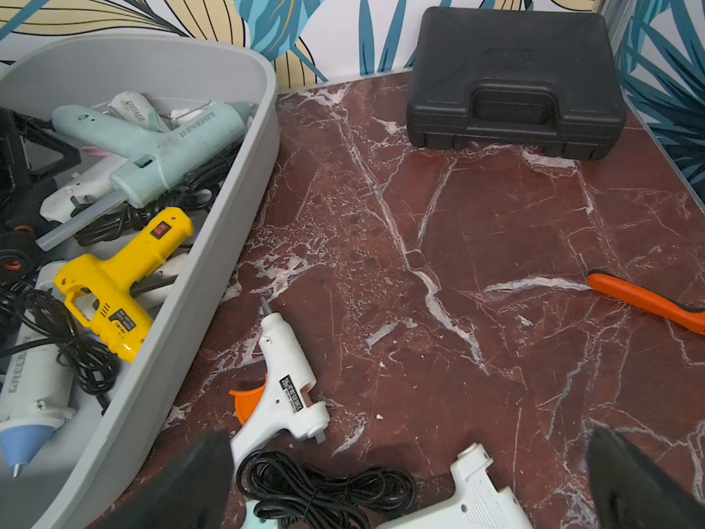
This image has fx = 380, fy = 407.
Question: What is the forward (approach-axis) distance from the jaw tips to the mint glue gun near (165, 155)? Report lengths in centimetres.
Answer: 30.1 cm

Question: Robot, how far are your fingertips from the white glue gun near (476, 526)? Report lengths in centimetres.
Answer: 22.0 cm

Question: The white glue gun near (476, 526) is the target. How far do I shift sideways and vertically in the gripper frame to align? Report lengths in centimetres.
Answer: Right by 4.8 cm; down by 19.6 cm

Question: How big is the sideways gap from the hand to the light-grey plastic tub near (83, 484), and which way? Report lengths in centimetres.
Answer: Left by 19.5 cm

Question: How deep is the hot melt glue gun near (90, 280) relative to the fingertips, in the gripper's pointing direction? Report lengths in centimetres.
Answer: 20.4 cm

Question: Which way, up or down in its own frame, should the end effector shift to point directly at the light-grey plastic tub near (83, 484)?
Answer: Down

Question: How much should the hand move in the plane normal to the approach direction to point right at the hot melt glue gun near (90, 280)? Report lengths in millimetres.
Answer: Left by 271 mm; down by 87 mm

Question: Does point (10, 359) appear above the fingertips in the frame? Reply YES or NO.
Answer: YES

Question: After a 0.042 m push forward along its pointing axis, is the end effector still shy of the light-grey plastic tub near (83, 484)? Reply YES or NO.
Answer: YES

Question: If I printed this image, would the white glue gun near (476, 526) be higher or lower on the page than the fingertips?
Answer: Lower

